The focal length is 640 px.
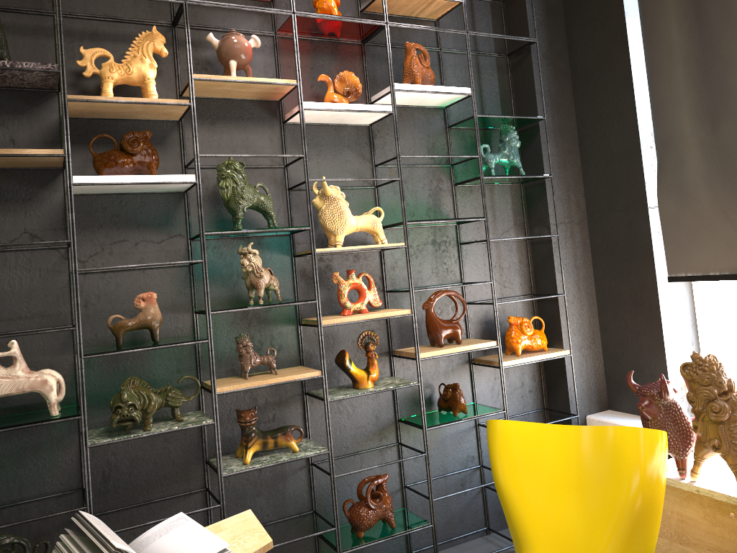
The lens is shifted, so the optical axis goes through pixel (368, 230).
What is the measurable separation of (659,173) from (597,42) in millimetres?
877

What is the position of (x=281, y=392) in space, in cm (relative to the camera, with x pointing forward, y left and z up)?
(306, 42, -78)

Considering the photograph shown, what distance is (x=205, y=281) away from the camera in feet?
8.79

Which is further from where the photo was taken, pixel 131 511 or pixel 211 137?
pixel 211 137

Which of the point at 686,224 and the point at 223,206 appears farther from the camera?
the point at 686,224

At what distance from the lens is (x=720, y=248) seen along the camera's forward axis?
10.1 ft

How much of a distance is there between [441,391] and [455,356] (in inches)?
8.2

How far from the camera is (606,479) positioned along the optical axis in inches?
85.9

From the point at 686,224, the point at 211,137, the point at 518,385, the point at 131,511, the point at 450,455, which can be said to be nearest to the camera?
the point at 131,511

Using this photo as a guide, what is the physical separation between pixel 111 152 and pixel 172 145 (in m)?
0.34

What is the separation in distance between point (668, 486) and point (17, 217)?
2.95 meters

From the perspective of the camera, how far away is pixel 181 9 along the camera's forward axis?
111 inches

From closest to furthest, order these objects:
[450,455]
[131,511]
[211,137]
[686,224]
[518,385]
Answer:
1. [131,511]
2. [211,137]
3. [686,224]
4. [450,455]
5. [518,385]

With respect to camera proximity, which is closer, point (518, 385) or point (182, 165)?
point (182, 165)

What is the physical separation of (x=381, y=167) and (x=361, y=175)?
128 mm

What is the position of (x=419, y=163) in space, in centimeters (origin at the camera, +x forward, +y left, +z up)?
(354, -28, 37)

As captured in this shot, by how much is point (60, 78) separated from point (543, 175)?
8.10 feet

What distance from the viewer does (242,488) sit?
2930 millimetres

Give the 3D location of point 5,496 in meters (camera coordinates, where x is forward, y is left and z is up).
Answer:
(2.51, 1.43, -1.05)

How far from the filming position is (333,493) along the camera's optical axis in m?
2.84

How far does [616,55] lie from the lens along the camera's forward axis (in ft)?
11.7

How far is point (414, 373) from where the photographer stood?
340 cm

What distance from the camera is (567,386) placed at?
3.63m
